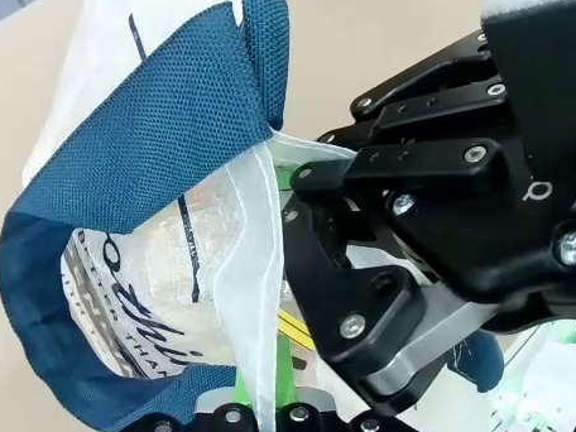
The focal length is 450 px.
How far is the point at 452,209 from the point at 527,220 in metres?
0.018

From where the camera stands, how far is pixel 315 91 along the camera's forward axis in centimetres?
45.0

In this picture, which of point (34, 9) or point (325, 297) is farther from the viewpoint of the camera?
point (34, 9)

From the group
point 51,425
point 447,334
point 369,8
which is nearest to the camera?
point 447,334

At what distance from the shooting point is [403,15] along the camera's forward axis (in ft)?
1.627

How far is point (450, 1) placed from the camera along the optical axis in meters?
0.525

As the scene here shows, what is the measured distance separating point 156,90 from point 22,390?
36.6 centimetres

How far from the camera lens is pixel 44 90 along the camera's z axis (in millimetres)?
365

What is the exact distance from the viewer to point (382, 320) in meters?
0.084

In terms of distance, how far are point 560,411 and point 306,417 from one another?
2.344ft

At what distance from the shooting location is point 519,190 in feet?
0.269

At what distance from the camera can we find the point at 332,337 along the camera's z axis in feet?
0.296

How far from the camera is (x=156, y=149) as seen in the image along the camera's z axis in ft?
0.375

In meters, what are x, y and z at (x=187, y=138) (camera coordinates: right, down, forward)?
(-0.025, -0.020, 0.112)

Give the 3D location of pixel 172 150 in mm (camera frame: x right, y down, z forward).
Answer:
(-30, -17, 114)

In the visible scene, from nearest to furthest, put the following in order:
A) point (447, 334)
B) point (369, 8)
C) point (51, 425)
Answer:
point (447, 334), point (51, 425), point (369, 8)

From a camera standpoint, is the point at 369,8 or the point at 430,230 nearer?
the point at 430,230

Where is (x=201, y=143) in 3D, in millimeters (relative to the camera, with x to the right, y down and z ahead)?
(-22, -18, 112)

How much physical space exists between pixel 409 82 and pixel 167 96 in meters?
0.083

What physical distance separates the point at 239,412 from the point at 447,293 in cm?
5.5

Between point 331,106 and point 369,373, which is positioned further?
point 331,106

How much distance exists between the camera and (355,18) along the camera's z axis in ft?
1.553
